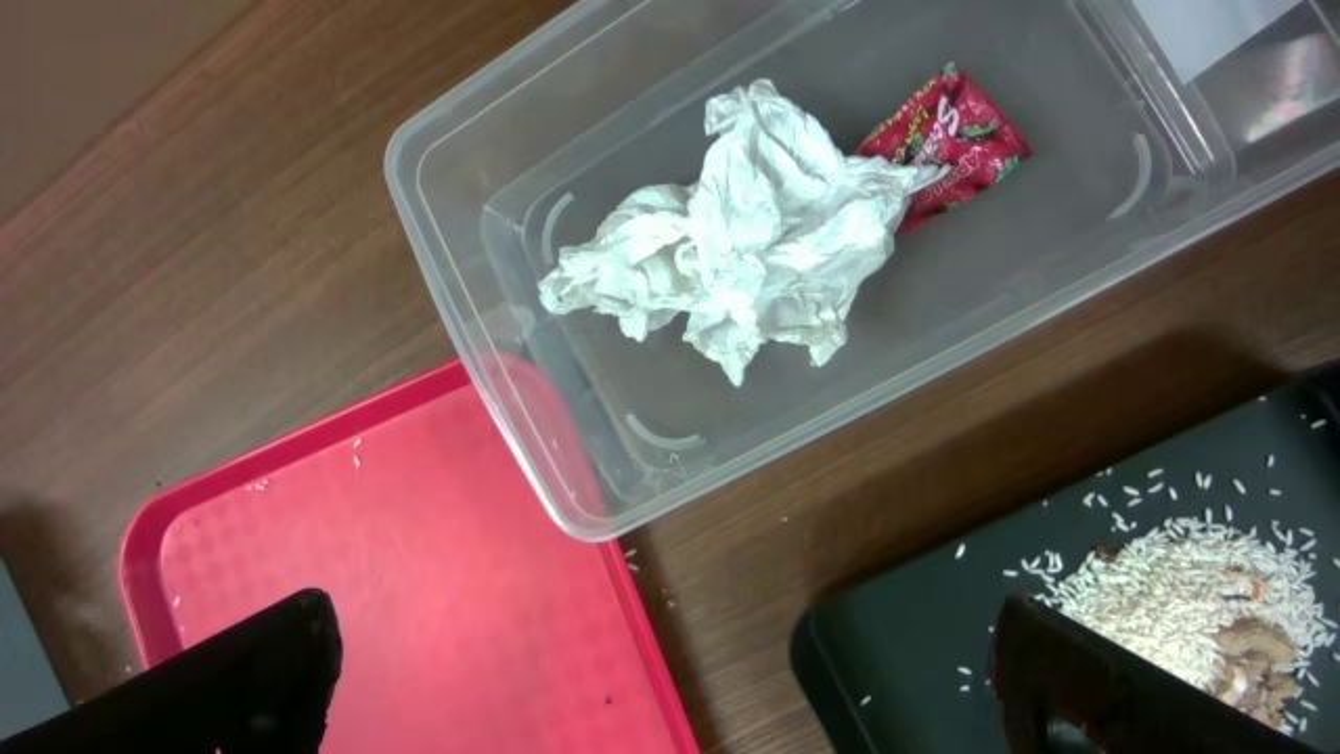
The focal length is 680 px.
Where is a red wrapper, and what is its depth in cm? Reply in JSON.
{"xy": [947, 128], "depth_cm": 30.8}
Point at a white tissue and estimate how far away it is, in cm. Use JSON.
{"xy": [750, 248], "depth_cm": 30.5}
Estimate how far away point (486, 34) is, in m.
0.377
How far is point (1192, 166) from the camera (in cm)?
29.9
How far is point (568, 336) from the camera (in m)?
0.355
